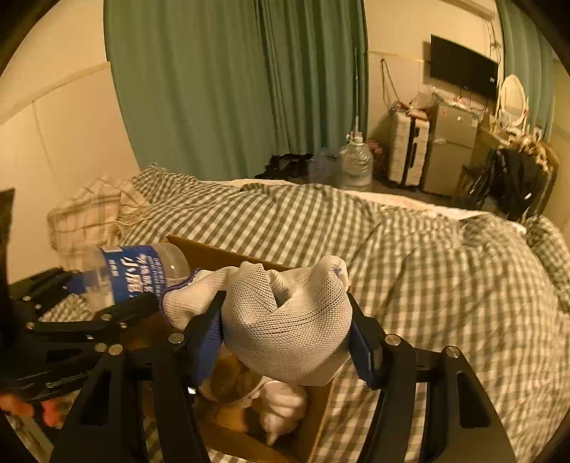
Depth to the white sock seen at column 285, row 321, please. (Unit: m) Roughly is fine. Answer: 0.08 metres.
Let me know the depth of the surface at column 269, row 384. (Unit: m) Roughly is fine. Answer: 0.18 metres.
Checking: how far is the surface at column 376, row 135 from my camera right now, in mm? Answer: 1788 millimetres.
